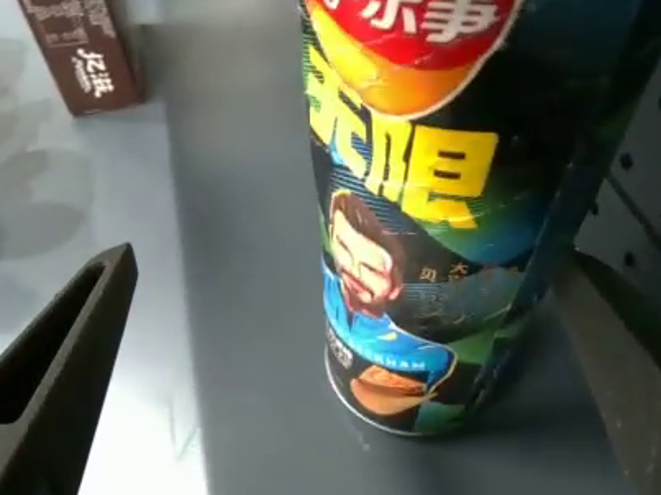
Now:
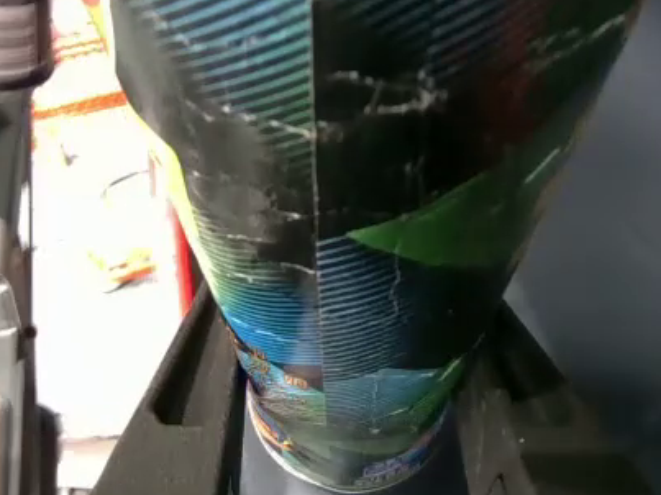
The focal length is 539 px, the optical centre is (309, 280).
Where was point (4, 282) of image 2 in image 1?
out of view
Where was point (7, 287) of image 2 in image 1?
out of view
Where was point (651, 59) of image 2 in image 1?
hidden
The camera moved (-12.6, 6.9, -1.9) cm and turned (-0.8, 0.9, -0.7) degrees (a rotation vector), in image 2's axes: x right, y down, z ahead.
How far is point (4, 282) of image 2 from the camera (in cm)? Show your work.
In image 1: out of view, so can't triangulate
Depth: about 36.6 cm
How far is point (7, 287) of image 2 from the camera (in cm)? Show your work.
In image 1: out of view, so can't triangulate
Depth: about 36.3 cm
